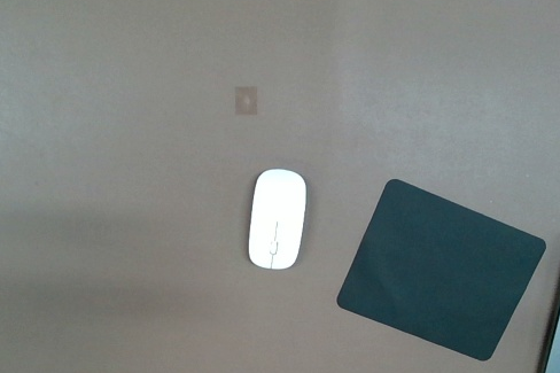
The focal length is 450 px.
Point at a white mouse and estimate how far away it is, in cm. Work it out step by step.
Pixel: (278, 206)
Edge pixels: (271, 267), (283, 169)
Apparent size = sqrt((283 - 271)**2 + (267 - 169)**2) = 99 px
Real size ~ 11.0 cm
Depth = focal length * real size / apparent size = 450 * 11.0 / 99 = 50.0 cm
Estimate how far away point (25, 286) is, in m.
0.520
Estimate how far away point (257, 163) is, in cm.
50.0
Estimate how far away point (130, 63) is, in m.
0.479
